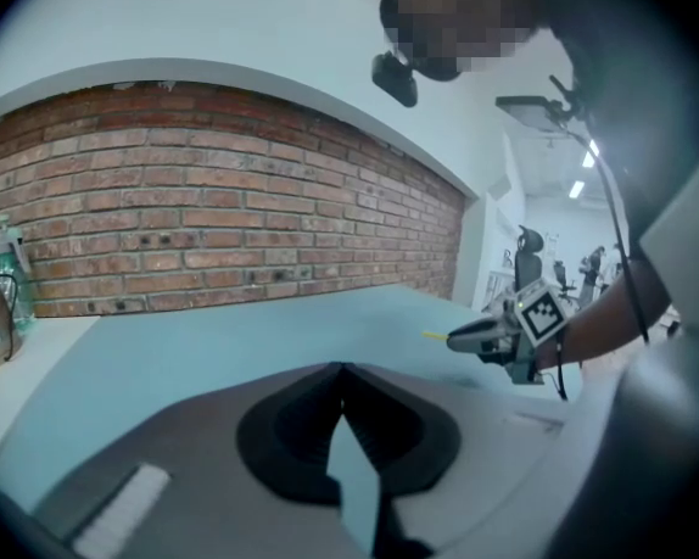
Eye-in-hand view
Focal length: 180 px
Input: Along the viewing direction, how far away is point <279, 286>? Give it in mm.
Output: About 593 mm.
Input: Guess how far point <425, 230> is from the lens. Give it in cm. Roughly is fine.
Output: About 105 cm.
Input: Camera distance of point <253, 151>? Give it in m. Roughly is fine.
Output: About 0.43 m.
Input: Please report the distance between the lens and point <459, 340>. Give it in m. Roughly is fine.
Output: About 0.29 m.
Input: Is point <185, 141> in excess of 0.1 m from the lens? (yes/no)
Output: Yes.
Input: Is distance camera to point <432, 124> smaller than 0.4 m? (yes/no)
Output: No.
